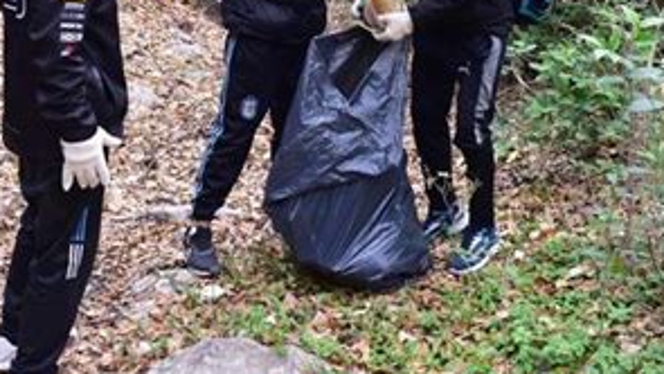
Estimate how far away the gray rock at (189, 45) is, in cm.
730.1
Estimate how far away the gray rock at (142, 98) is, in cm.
635.5
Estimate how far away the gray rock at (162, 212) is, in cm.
485.5
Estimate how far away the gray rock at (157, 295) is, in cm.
409.0
